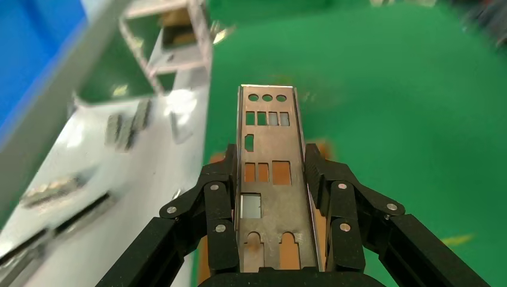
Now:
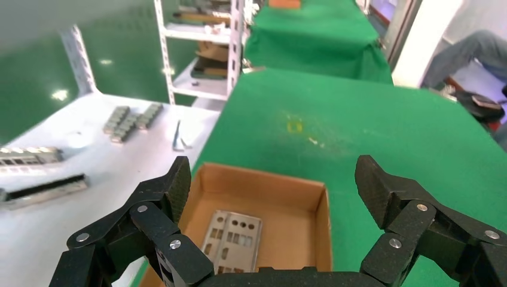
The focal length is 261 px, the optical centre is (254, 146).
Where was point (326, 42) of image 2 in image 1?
out of view
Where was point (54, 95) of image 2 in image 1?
hidden
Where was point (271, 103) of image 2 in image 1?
[253, 69]
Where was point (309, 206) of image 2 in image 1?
hidden
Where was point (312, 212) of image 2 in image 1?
hidden
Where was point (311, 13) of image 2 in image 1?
out of view
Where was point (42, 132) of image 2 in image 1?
[53, 164]
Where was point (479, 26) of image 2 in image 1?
out of view
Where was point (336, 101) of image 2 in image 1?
[315, 44]
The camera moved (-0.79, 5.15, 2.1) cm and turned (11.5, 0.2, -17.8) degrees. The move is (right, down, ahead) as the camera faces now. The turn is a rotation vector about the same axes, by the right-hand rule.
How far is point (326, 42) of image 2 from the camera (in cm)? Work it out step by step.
Match in image 1: out of view, so can't triangulate
Depth ≈ 116.8 cm
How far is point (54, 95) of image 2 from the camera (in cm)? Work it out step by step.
Match in image 1: hidden, so can't triangulate
Depth ≈ 79.2 cm
